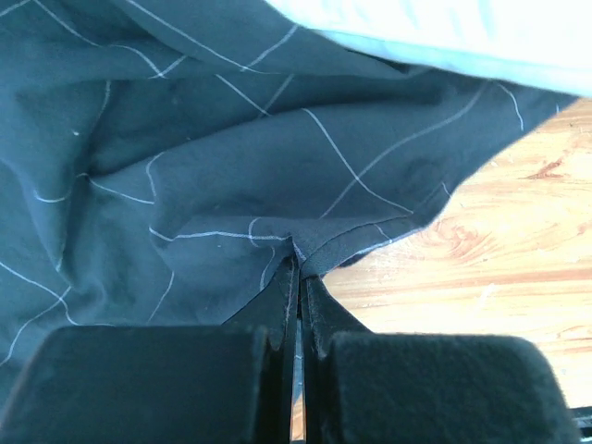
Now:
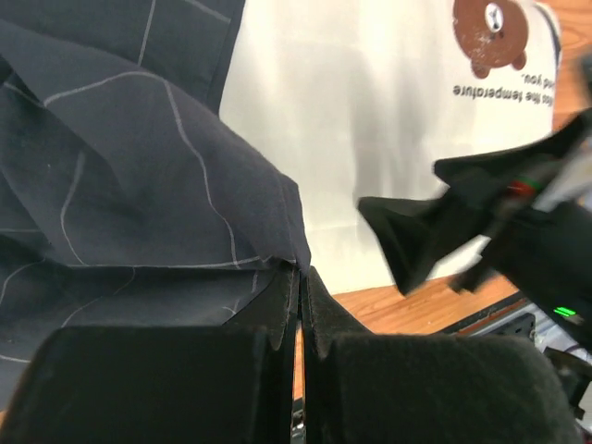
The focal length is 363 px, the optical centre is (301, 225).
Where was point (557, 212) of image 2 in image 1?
out of view
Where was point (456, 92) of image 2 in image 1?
out of view
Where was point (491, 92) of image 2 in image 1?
out of view
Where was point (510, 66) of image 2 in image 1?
out of view
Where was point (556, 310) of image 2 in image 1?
out of view
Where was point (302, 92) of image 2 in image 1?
out of view
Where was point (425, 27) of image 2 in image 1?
out of view
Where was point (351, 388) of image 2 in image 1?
on the gripper
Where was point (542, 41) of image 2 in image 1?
out of view
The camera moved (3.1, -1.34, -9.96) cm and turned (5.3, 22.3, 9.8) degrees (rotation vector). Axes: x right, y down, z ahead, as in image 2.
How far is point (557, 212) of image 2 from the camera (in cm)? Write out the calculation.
In image 1: out of view, so can't triangulate
Depth by eye: about 17.6 cm
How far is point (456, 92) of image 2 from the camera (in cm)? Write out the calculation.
In image 1: out of view, so can't triangulate
Depth by eye: about 31.4 cm
